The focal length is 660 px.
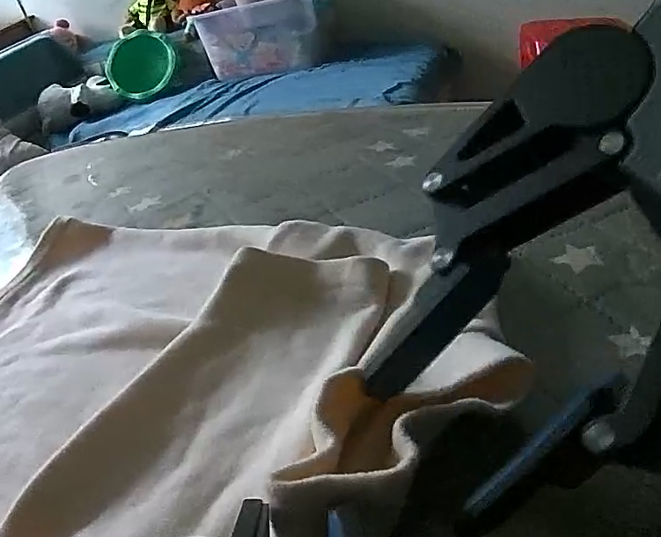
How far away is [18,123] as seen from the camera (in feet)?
6.774

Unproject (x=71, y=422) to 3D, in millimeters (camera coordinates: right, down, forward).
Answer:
(-115, 66, 267)

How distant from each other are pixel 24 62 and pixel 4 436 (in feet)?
7.560

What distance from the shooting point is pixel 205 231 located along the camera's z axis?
39.0 centimetres

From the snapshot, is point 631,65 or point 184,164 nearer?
point 631,65

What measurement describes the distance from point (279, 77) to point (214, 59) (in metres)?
0.258

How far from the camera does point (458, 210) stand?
0.676ft

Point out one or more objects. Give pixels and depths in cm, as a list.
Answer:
- cream garment (84, 372): 29.8 cm
- plastic bin (268, 29): 189.5 cm
- table (224, 160): 52.7 cm

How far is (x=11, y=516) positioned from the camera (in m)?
0.194

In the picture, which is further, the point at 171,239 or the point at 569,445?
the point at 171,239

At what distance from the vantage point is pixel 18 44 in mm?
2301

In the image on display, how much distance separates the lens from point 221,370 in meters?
0.264

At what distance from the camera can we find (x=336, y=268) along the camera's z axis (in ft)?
0.980

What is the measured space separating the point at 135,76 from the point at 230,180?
181.7 centimetres

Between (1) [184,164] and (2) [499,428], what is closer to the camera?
(2) [499,428]

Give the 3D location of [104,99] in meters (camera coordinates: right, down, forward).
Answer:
(-0.762, -0.594, 2.089)

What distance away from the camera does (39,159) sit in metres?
0.679

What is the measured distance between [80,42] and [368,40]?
1197mm
